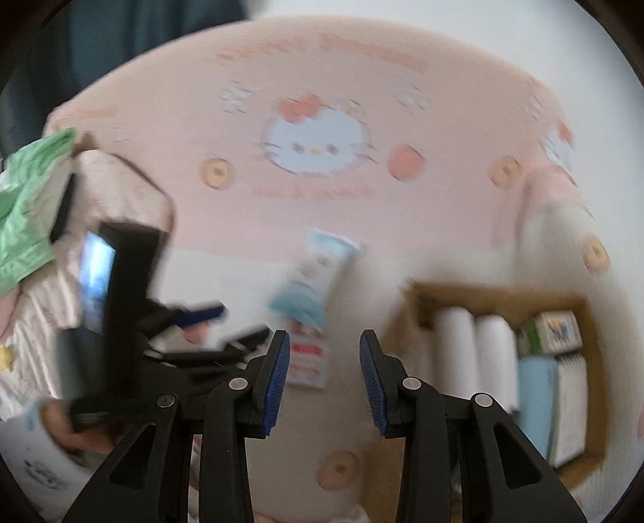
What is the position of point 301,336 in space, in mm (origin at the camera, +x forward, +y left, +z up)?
(343, 27, -95)

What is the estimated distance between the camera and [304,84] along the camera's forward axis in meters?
0.31

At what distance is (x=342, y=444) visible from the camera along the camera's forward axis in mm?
255

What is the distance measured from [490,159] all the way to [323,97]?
32.6cm

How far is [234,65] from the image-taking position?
0.902ft

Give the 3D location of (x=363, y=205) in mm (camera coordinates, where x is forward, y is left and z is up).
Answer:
(438, -79, 117)

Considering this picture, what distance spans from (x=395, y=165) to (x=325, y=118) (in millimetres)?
146

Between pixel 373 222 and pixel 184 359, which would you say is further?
pixel 373 222

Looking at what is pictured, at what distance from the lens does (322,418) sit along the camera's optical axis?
0.910ft

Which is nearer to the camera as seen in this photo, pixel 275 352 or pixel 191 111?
pixel 275 352

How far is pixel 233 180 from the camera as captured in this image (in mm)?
405

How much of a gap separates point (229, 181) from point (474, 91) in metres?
0.48

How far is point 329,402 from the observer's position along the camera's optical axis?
288mm

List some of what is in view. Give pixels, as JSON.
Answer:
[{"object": "green plastic bag", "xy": [27, 209]}, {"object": "cardboard box", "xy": [503, 293]}, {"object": "blue case", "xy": [531, 394]}, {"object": "white printed container", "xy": [36, 466]}, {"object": "small printed carton", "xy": [551, 334]}, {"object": "spiral notepad", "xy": [571, 406]}]

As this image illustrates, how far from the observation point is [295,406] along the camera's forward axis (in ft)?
0.94

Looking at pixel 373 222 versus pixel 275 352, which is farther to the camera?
pixel 373 222

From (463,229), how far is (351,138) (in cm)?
27.4

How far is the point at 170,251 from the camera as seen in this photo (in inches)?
18.73
